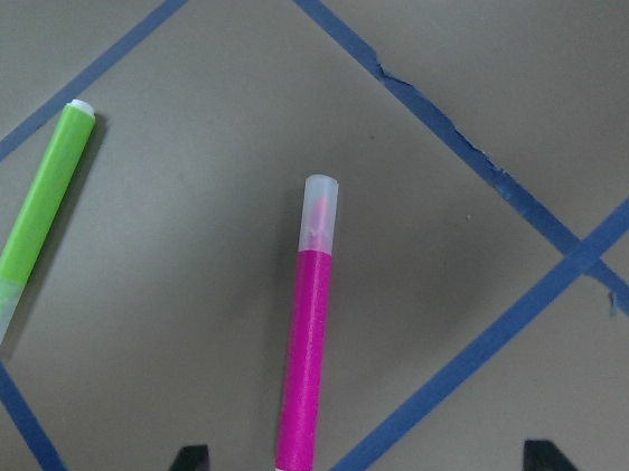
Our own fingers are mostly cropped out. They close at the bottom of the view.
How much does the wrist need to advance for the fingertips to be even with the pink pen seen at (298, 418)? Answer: 5 centimetres in the pointing direction.
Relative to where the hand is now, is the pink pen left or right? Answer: Left.
